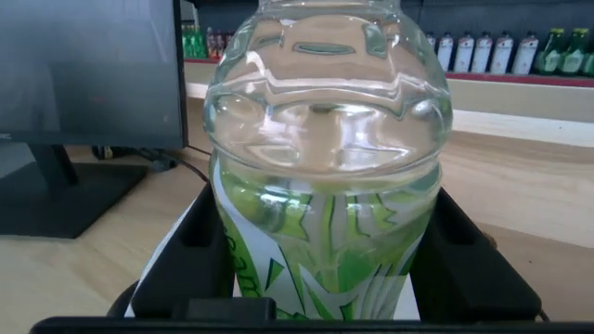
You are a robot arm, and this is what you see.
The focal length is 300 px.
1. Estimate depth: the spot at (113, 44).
Approximately 14.4 inches
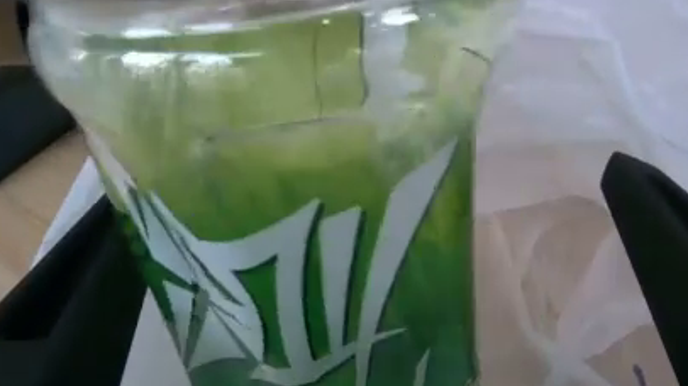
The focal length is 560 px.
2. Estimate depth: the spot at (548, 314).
Approximately 8.4 inches
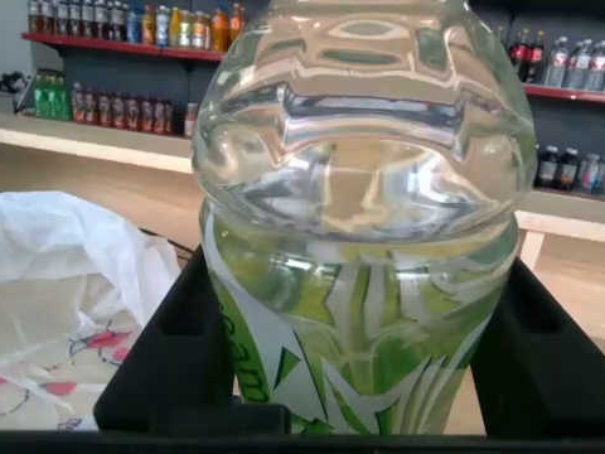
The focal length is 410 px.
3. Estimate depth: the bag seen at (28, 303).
Approximately 18.4 inches
